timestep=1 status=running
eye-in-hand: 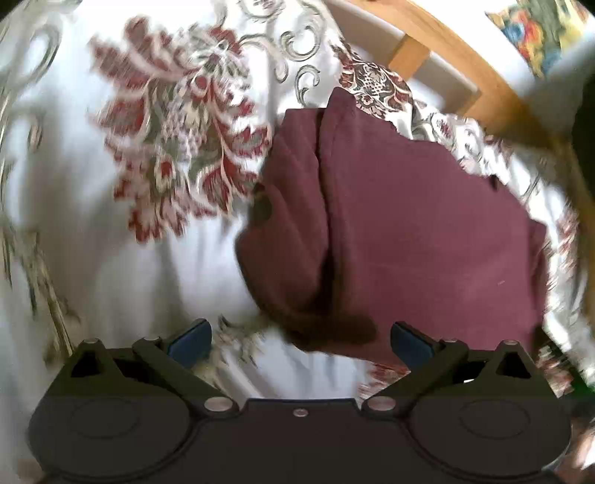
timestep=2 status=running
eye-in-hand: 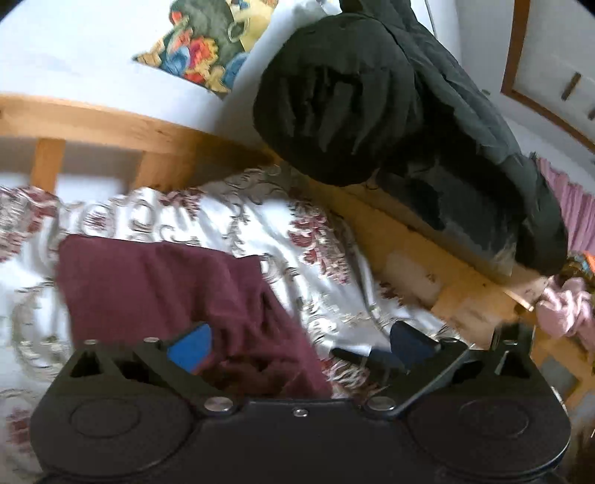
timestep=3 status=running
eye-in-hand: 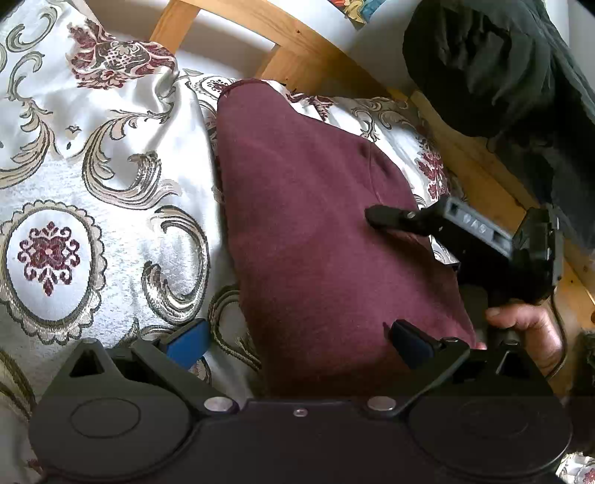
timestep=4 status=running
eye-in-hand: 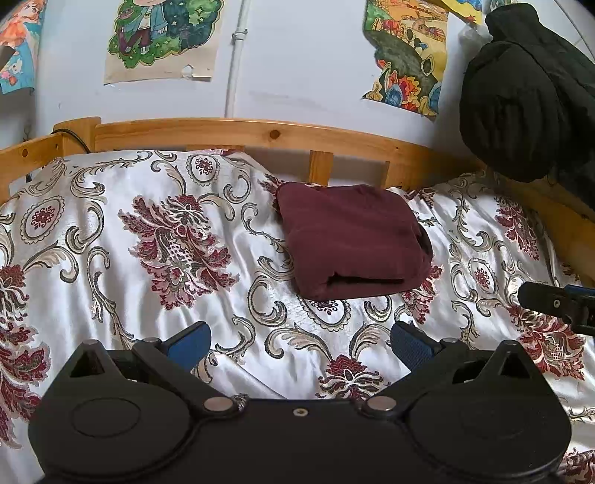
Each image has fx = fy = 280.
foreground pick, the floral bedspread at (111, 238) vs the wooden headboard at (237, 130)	The floral bedspread
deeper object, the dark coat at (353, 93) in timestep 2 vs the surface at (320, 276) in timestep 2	The surface at (320, 276) in timestep 2
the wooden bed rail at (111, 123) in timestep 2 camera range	30.7 cm
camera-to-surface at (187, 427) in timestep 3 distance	4.9 cm
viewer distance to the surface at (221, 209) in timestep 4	43.6 cm
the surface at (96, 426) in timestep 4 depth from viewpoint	4.1 cm
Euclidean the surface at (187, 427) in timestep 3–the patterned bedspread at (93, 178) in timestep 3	16.1 cm
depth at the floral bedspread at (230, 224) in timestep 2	43.0 cm
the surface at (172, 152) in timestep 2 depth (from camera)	42.7 cm
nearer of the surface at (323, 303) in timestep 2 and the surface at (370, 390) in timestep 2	The surface at (370, 390) in timestep 2
